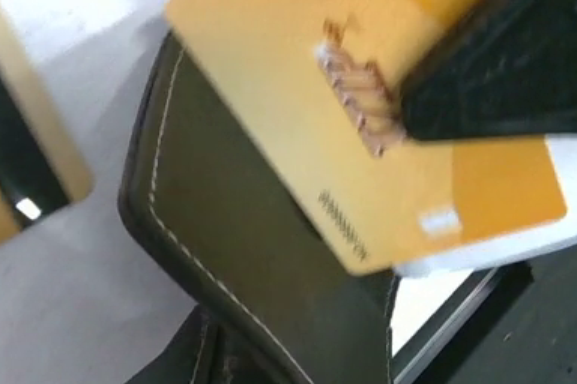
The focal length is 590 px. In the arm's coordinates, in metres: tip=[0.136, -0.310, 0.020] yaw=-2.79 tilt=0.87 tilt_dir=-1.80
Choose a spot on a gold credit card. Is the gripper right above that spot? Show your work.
Gold credit card: at (307, 30)
Spot straight below the gripper: (219, 323)
Gap right in the picture ≈ -0.002 m
Gap up in the picture ≈ 0.066 m
Picture right, in the arm's axes = (cos(yaw), sin(yaw)) = (cos(-2.79), sin(-2.79)) = (-0.939, -0.344)
Picture up, in the arm's axes = (-sin(yaw), cos(yaw)) = (0.344, -0.939)
Move = gap right * picture right + gap up * picture up = -0.002 * (-0.939, -0.344) + 0.066 * (0.344, -0.939) = (0.025, -0.061) m
Target = tip + move = (0.136, -0.310) + (0.025, -0.061) = (0.161, -0.371) m
Distance to move = sqrt(0.025^2 + (-0.061)^2) = 0.066 m
Lined up (within 0.02 m)? 0.066 >= 0.02, so no
